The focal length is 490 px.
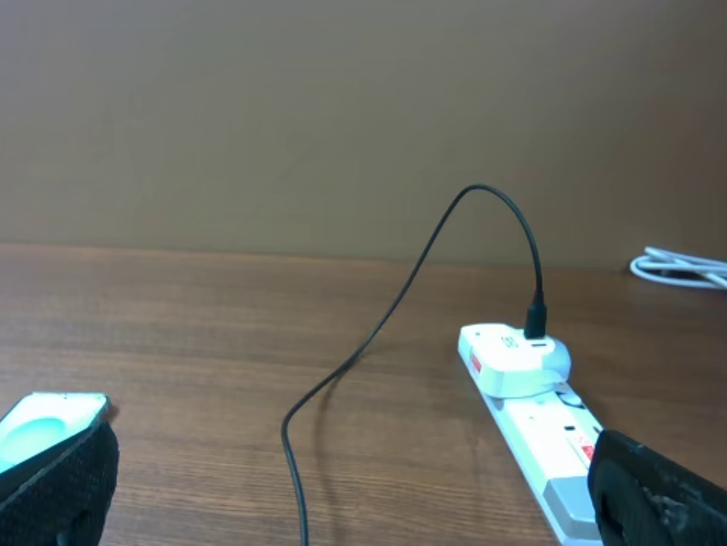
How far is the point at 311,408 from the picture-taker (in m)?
0.382

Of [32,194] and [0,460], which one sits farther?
[32,194]

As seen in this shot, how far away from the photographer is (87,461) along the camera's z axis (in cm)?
8.4

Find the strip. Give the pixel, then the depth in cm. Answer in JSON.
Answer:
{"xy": [539, 417], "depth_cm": 34.2}

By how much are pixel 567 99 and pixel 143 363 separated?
1.709 ft

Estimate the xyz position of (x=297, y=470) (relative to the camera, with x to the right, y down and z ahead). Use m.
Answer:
(-0.043, 0.130, 0.323)

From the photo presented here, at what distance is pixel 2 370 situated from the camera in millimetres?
409

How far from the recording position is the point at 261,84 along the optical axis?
1.840 ft

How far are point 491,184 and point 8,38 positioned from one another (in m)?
0.588

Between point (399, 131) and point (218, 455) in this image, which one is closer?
point (218, 455)

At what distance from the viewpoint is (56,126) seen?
0.590 meters

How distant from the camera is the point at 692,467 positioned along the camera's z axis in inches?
13.40

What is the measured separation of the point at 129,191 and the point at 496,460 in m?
0.537

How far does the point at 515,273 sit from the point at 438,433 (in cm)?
31.2

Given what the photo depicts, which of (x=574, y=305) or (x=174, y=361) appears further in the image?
(x=574, y=305)

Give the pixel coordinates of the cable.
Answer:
(380,326)

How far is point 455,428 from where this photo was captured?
0.367 metres

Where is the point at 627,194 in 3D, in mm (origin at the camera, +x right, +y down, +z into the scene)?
(322, -95, 601)

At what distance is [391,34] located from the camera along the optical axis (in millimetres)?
533
